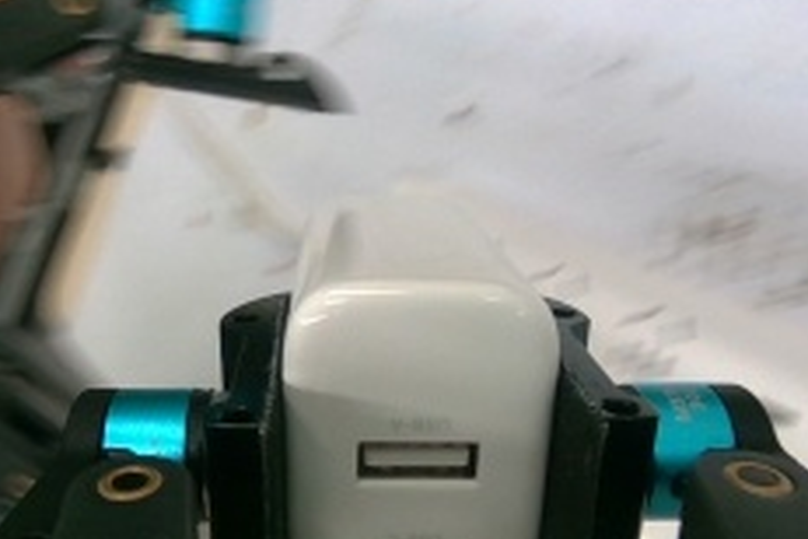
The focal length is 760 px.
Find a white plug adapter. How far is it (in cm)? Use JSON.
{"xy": [424, 344], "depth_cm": 8.0}
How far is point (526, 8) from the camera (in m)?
0.35
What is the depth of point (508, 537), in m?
0.09
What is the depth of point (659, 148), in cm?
29.7
